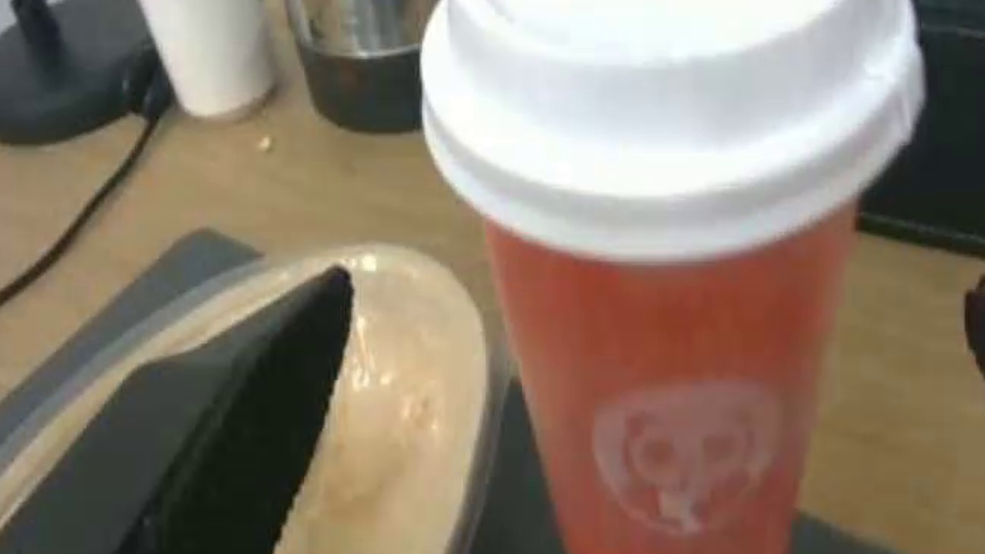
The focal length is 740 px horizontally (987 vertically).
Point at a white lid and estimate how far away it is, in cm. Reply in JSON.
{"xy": [687, 100], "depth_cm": 10.8}
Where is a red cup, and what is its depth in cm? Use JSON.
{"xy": [668, 373], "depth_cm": 12.6}
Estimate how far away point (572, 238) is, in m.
0.110
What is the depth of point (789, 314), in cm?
12.5
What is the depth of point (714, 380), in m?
0.128
